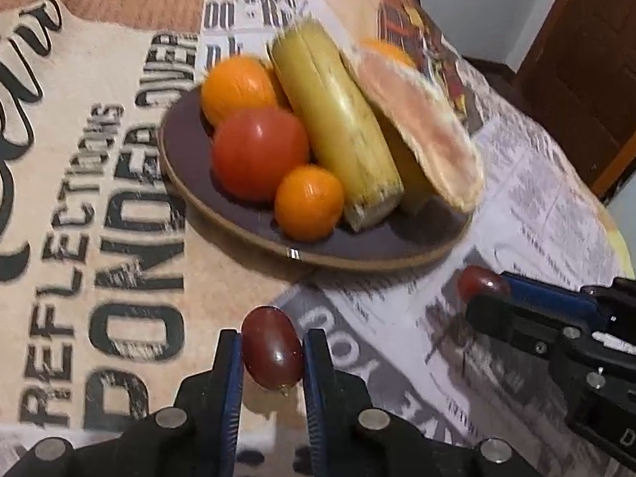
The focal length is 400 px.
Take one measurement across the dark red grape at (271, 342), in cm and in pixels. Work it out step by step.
Physical span ≈ 2.7 cm
Edges: (267, 306), (277, 388)
Span in pixels = sqrt((277 - 267)^2 + (388 - 306)^2) = 83 px
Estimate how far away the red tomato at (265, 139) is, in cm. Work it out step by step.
Physical span ≈ 4.9 cm
Edges: (222, 187), (290, 113)
Span in pixels = sqrt((290 - 222)^2 + (187 - 113)^2) = 100 px
Distance = focal length * physical span / span in pixels = 400 * 4.9 / 100 = 19.6 cm
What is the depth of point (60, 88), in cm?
24.8
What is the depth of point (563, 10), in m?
1.381
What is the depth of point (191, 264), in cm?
18.4
